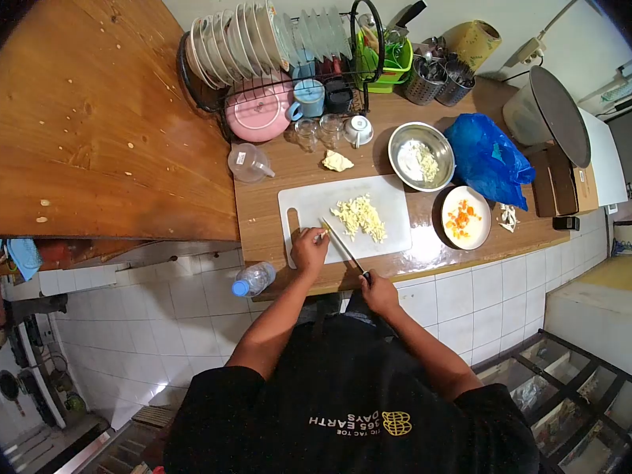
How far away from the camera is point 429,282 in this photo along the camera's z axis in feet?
4.519

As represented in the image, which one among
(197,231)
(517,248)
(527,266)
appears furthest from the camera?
(527,266)

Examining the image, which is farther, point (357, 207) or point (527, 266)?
point (527, 266)

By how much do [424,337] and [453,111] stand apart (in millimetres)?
726

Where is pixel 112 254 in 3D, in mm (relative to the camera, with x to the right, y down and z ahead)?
(-429, 30, 375)

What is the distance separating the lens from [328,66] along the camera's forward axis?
2.047 feet

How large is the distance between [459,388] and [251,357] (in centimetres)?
37.7

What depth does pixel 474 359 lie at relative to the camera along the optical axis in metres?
1.327

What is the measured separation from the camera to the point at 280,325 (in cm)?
46.3

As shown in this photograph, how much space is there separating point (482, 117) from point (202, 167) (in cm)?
74.6

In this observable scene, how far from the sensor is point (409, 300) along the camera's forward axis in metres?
1.371

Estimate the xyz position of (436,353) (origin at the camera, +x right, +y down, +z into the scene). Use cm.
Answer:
(24.5, 23.2, 40.6)

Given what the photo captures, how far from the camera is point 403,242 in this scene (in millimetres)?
681

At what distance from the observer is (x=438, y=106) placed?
2.198 feet

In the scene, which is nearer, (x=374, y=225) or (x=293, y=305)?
(x=293, y=305)

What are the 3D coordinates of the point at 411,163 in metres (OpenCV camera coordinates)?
(0.295, -0.232, 0.689)

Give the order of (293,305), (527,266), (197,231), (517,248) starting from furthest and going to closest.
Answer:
(527,266)
(517,248)
(293,305)
(197,231)

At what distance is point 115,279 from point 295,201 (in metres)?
1.557

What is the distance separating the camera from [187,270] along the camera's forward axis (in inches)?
54.02

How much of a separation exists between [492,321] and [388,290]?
4.734 feet

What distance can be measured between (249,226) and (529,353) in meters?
2.169

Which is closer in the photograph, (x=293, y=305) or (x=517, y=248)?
(x=293, y=305)

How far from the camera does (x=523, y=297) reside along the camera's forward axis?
4.340ft
